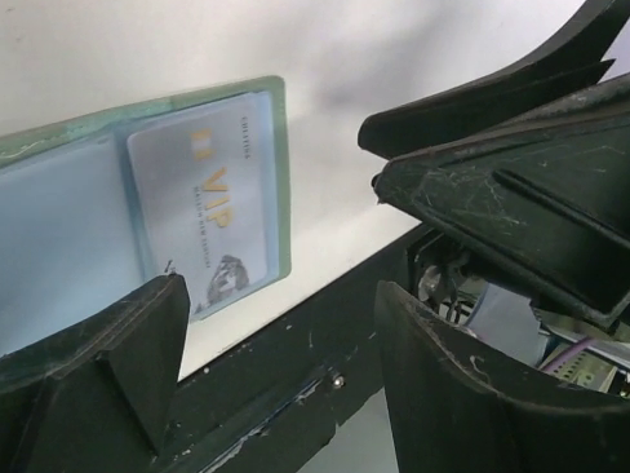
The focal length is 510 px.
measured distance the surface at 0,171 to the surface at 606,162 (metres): 0.181
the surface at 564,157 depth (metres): 0.153
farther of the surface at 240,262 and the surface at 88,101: surface at 240,262
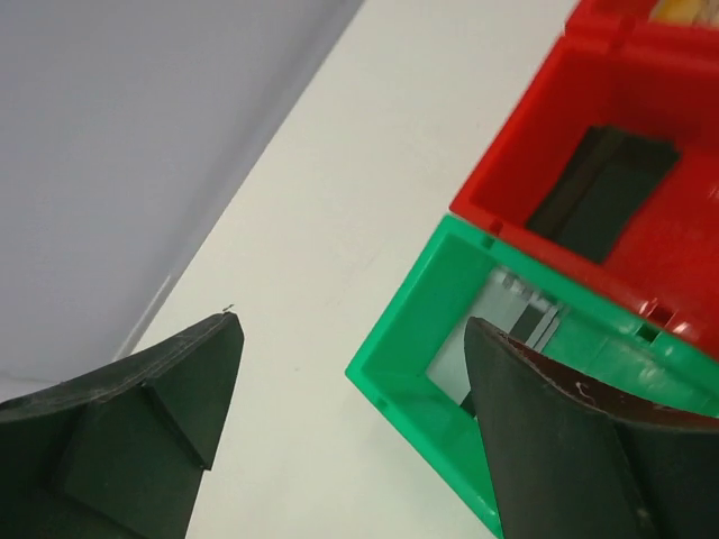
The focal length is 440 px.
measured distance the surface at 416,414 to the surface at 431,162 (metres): 0.215
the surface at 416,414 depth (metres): 0.256
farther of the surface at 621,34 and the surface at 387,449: surface at 387,449
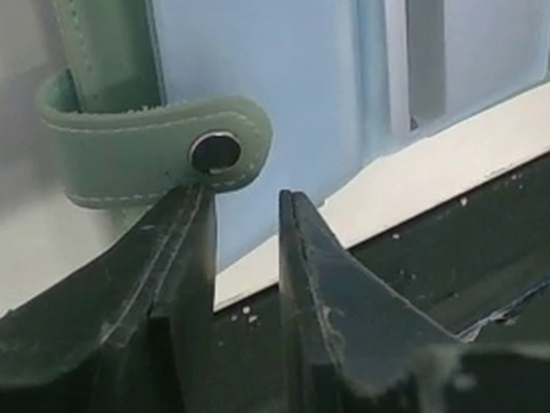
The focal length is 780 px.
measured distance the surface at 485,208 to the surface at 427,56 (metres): 0.088
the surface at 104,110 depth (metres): 0.155
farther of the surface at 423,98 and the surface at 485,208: surface at 485,208
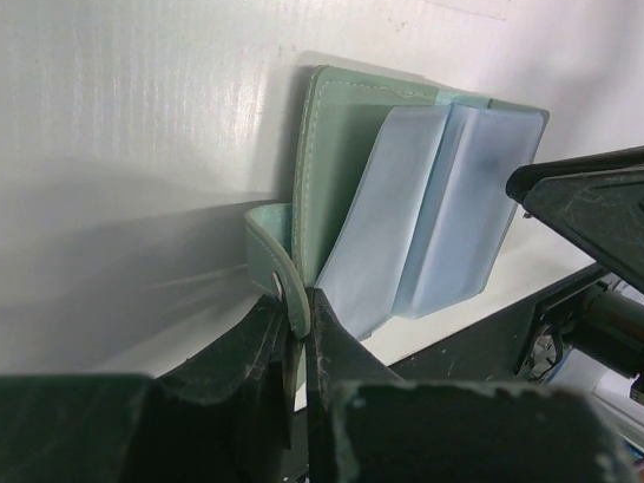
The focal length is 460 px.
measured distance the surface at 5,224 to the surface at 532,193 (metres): 0.164
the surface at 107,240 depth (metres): 0.117
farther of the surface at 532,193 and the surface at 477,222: surface at 477,222
